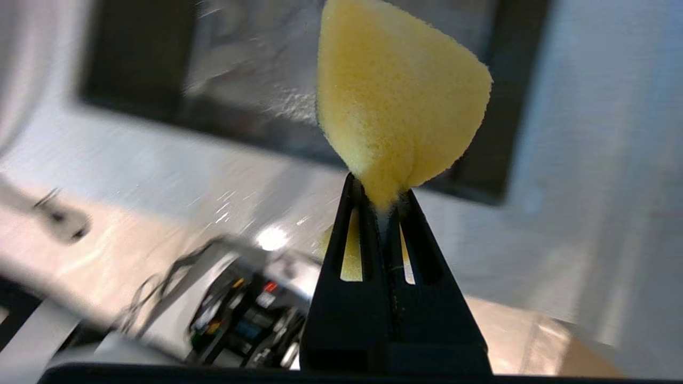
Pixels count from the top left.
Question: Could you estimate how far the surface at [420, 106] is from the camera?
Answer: 4.1 inches

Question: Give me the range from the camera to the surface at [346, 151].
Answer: 4.1 inches

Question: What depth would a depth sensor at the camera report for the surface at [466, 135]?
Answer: 4.4 inches

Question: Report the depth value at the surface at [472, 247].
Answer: 15.1 inches

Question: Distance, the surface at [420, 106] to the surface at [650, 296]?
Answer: 14.9 inches

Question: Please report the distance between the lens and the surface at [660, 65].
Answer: 13.6 inches

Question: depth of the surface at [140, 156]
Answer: 15.2 inches

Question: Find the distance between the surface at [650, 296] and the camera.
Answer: 13.0 inches

